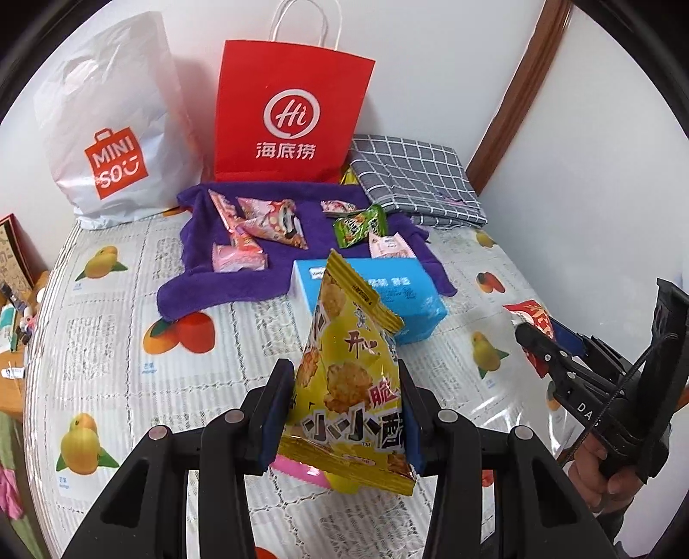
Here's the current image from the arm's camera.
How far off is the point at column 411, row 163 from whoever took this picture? About 52.9 centimetres
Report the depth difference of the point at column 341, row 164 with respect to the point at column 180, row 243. About 11.9 centimetres
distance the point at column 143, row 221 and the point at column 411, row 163 About 55.0 centimetres
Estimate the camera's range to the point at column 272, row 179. About 40.2 centimetres
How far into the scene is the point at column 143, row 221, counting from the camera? About 31.9 centimetres
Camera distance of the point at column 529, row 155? About 49.7 centimetres
